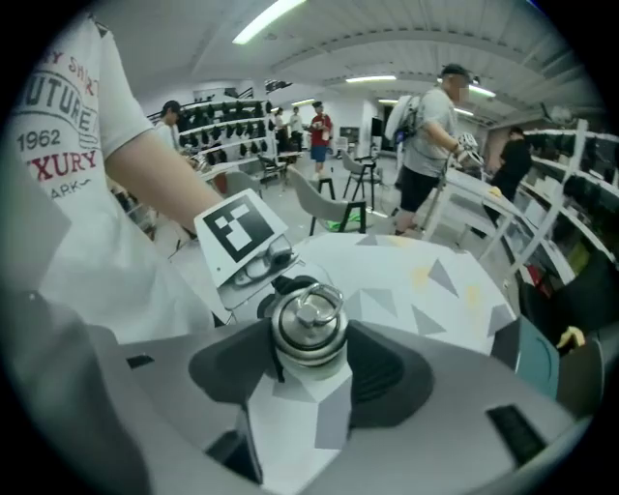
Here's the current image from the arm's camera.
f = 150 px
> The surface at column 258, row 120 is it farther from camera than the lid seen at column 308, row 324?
yes
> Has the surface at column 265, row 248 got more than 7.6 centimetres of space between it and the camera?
yes
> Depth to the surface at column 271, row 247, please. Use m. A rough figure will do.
about 0.14 metres
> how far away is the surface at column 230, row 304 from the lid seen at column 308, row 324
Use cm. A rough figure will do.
about 9 centimetres
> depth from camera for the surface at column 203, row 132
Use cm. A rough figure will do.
about 169 centimetres
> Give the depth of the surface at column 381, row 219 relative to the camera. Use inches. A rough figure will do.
about 70 inches
